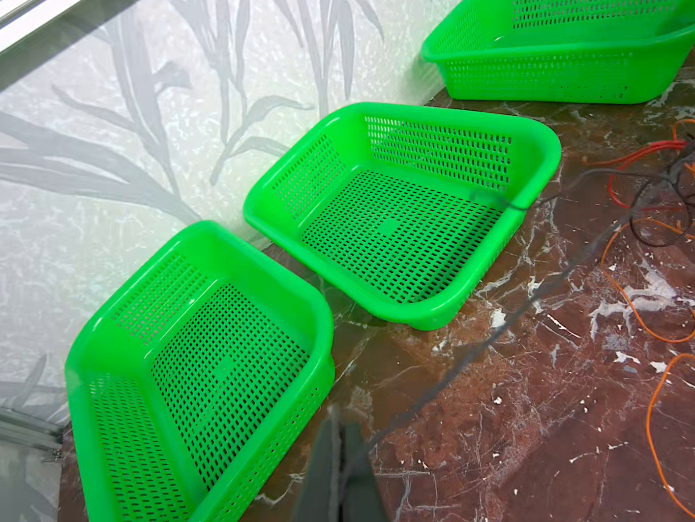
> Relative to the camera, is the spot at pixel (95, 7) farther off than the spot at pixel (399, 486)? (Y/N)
Y.
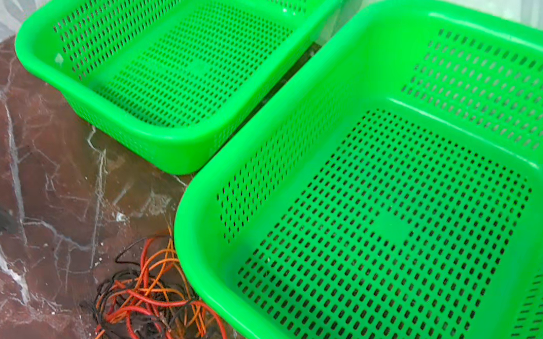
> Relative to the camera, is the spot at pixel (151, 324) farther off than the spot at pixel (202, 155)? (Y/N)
N.
